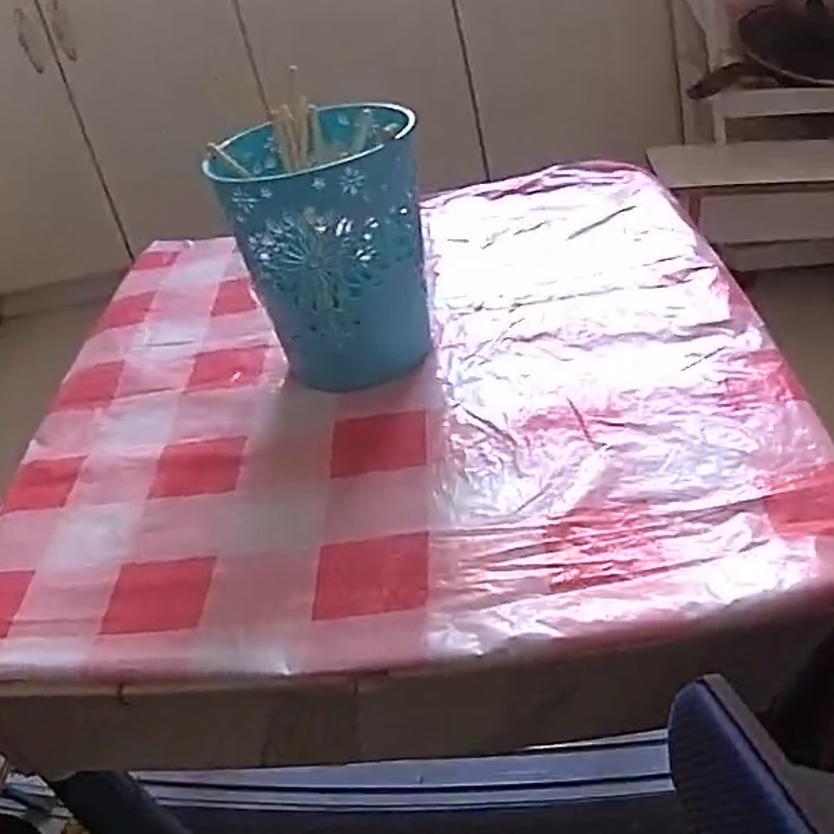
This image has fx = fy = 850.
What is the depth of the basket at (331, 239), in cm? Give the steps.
True size ≈ 10.9 cm
Edges: (251, 274), (421, 224)
Size in the image = sqrt((421 - 251)^2 + (274 - 224)^2) = 177 px
Distance from the camera = focal length * true size / size in the image = 850 * 10.9 / 177 = 52.3 cm
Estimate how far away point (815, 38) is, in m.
1.078
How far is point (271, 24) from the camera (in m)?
1.368
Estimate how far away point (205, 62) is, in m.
1.430
